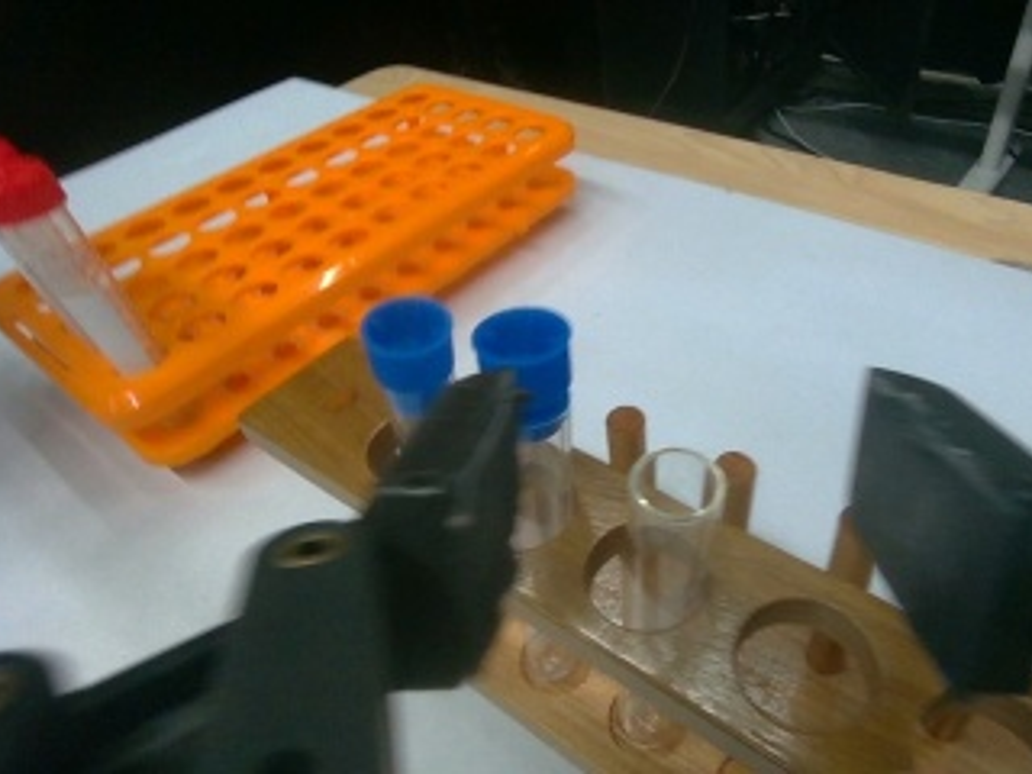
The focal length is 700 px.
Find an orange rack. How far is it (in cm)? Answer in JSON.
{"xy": [359, 217], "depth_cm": 30.2}
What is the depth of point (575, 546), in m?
0.13
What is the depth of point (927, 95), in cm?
189.8
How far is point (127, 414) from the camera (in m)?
0.23
